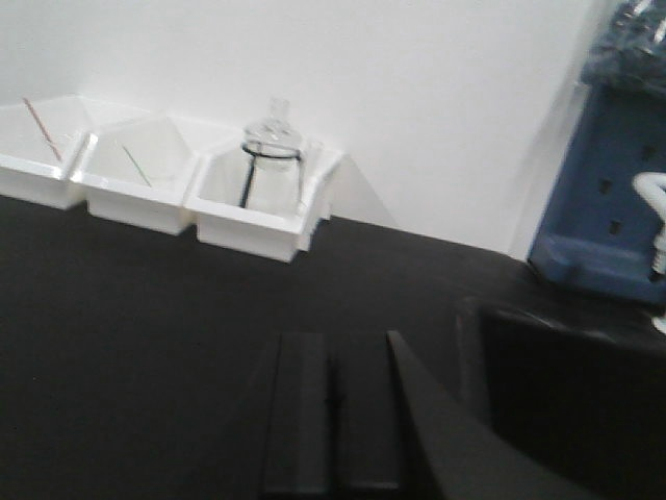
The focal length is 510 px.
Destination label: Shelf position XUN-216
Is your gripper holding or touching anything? No, my gripper doesn't appear to be holding or touching anything.
Distance from camera: which is greater, the blue rack @ (614, 177) or the surface at (235, 438)? the blue rack @ (614, 177)
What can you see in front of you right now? I see a dark work surface with a row of white open bins along a white wall, one of them holding a clear glass-like vessel, and a blue panel or rack on the right.
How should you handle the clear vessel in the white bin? Grip it gently and keep it upright, since it looks like glass and could break.
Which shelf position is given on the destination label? The shelf position is XUN-216.
